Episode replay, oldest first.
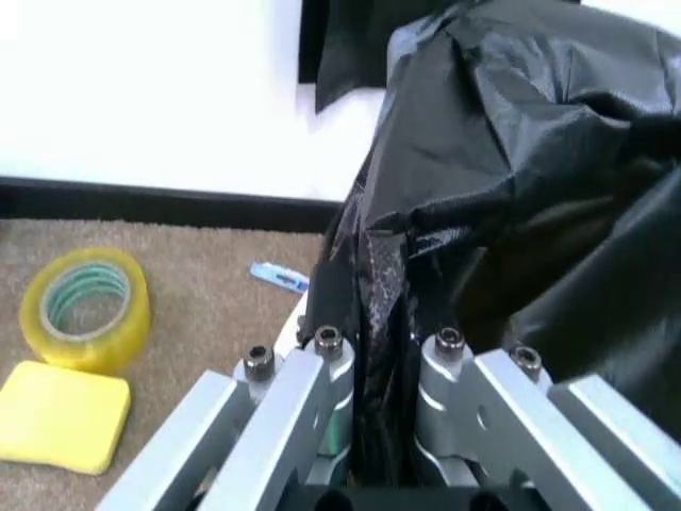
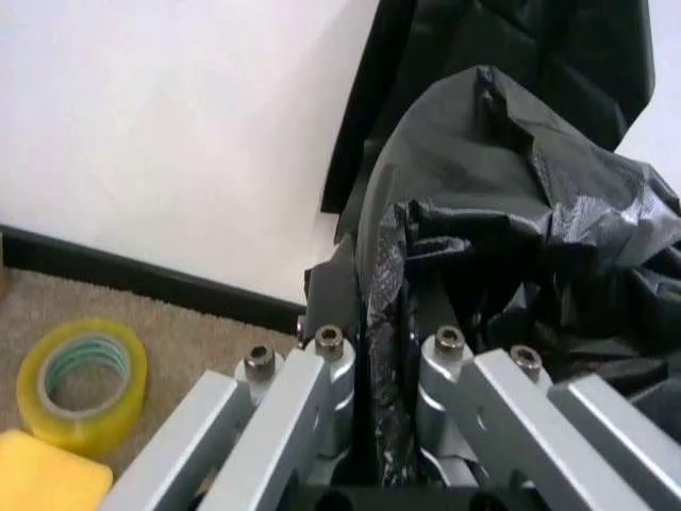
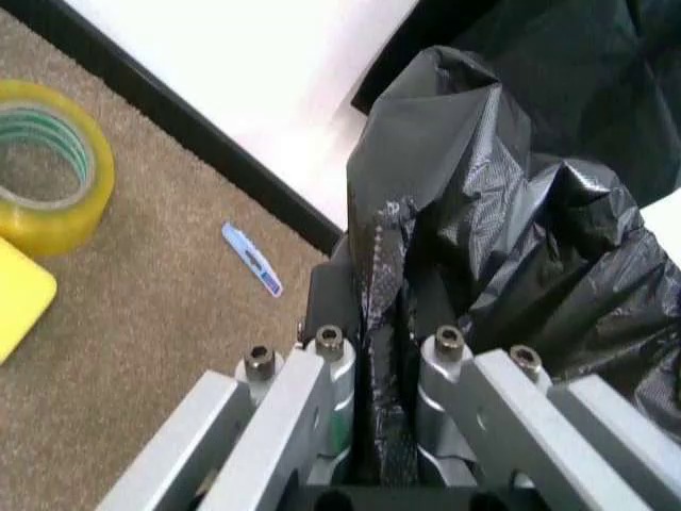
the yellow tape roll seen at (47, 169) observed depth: 0.349m
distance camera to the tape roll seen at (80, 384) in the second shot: 0.417m
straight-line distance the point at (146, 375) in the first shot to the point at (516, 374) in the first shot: 0.434m
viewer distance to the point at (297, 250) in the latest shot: 0.556m
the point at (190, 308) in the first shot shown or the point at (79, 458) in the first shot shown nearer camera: the point at (79, 458) in the first shot shown
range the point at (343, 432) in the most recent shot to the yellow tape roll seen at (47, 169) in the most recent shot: 0.410m
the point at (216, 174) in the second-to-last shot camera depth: 0.439m
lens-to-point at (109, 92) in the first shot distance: 0.402m
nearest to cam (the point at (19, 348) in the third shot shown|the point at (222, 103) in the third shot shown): the point at (19, 348) in the third shot shown
